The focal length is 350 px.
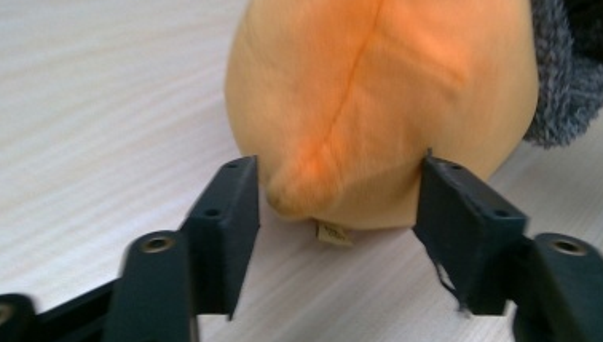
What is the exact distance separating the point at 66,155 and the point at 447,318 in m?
0.20

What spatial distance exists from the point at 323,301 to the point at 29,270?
11.7 centimetres

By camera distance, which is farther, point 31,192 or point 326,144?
point 31,192

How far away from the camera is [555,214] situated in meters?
0.19

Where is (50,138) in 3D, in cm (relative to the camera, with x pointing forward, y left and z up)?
(18.1, 13.0, 1.7)

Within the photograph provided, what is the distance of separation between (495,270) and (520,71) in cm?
8.4

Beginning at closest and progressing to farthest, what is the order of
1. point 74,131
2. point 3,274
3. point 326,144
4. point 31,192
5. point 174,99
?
point 326,144 → point 3,274 → point 31,192 → point 74,131 → point 174,99

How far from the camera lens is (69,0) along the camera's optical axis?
26.4 cm

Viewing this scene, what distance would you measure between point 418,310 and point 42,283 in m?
0.15

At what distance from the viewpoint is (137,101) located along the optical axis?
0.20 meters

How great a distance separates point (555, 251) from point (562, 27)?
11.8 centimetres

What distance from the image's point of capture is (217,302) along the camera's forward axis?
0.247ft

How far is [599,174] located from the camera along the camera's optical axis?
0.22m

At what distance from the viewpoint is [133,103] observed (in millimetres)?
204

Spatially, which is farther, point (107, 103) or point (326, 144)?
point (107, 103)

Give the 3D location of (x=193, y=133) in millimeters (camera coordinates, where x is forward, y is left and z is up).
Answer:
(195, 60, 21)

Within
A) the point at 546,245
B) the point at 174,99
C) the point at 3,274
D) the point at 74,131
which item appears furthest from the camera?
the point at 174,99

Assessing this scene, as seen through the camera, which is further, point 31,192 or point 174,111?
point 174,111

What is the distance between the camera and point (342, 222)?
0.438 ft

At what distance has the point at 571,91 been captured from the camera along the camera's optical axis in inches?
5.95

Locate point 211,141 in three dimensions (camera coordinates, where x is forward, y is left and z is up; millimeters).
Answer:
(193, 50, 16)

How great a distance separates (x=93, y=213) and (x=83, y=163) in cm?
3.1

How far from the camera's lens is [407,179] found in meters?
0.10
